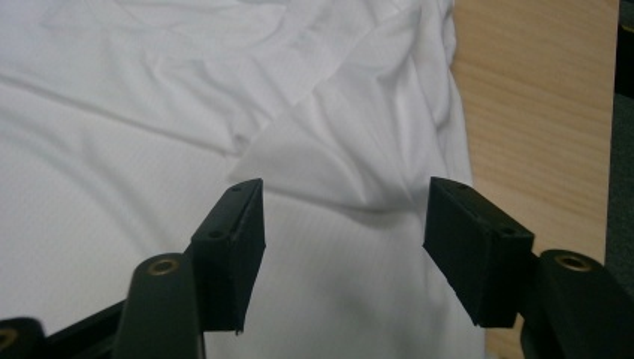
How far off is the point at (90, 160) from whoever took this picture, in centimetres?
Maybe 15.6 centimetres.

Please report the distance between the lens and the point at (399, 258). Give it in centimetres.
About 14.6 centimetres.

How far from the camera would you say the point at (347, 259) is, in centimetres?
Approximately 14.4 centimetres.

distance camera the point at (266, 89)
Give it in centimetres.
The point at (266, 89) sits about 17.9 centimetres away.

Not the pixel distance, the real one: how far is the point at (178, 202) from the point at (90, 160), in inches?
~2.0 inches

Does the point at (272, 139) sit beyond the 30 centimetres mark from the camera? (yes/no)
No.

